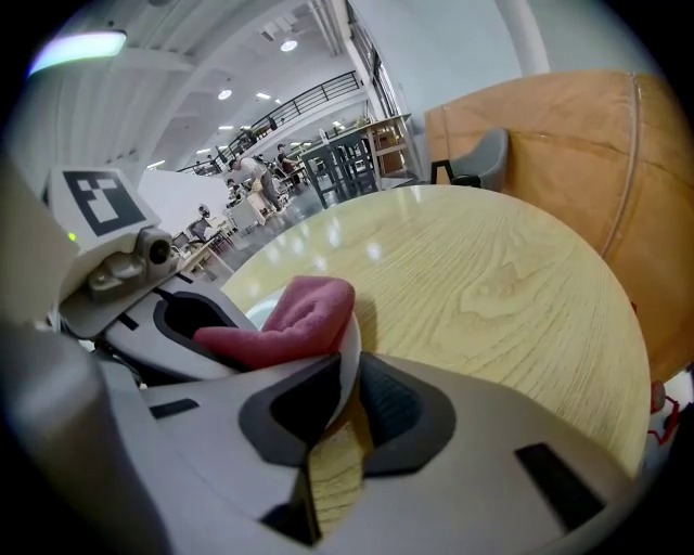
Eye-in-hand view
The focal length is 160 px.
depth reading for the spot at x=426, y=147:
1315 mm
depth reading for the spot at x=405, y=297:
139 mm
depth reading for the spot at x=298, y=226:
410 mm
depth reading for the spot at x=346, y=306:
123 mm
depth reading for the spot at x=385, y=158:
2484 mm
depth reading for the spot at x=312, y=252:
268 mm
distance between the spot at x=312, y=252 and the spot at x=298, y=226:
181 mm
